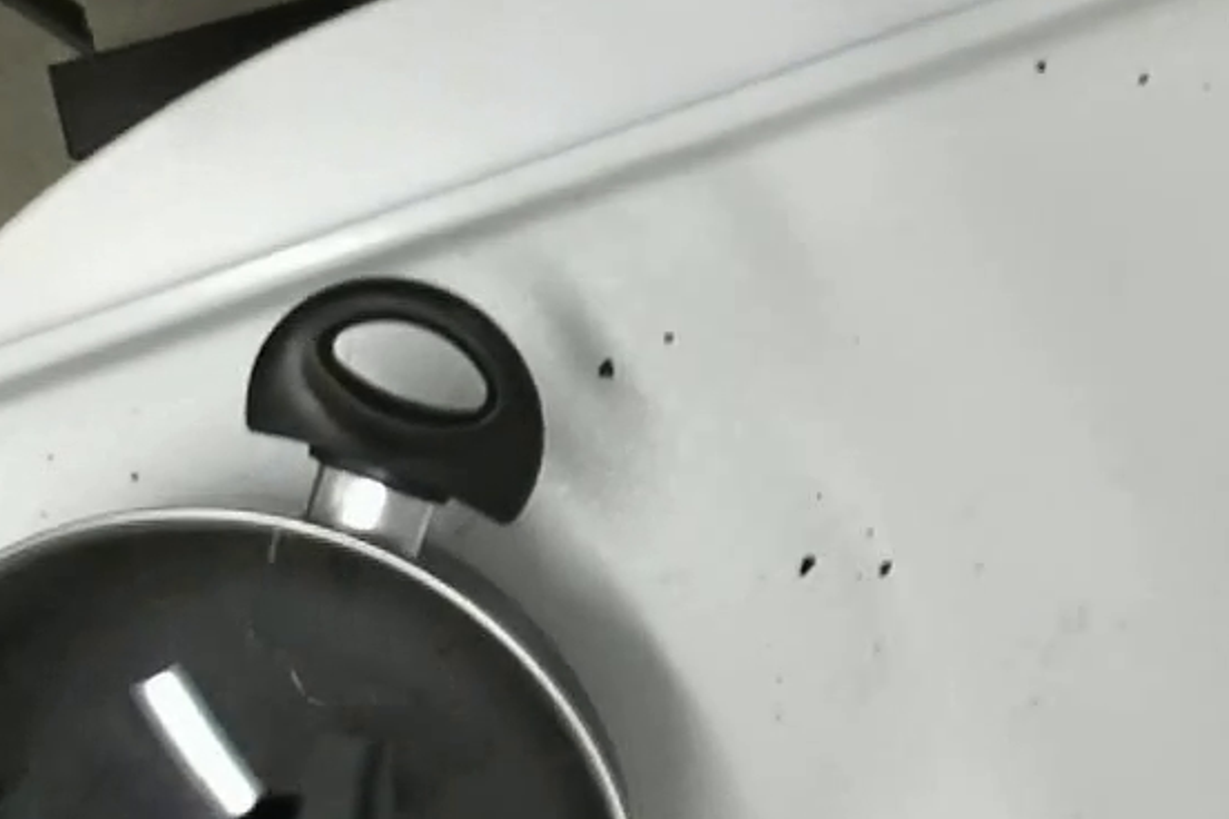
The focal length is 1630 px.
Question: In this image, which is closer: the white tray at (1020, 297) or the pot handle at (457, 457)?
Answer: the pot handle

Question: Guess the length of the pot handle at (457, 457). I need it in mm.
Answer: approx. 77 millimetres

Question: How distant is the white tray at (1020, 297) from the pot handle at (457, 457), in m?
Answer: approx. 0.201 metres

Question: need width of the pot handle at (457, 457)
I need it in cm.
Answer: approx. 5.2 centimetres

